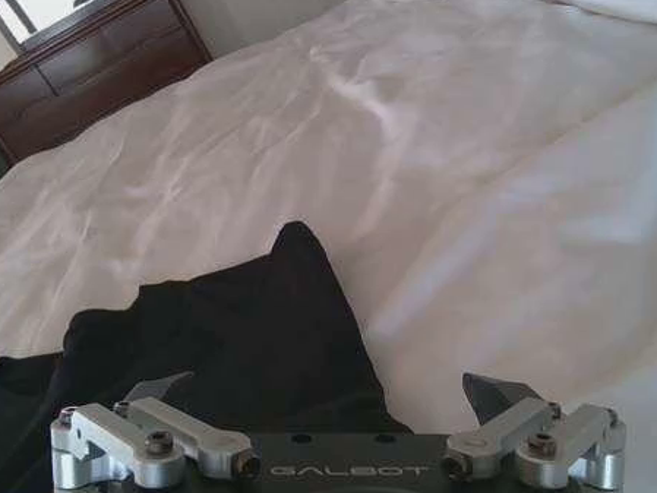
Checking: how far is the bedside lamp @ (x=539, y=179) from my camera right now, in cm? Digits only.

can't see any bedside lamp

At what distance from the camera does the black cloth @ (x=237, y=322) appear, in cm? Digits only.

39

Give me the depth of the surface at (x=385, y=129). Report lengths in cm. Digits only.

56

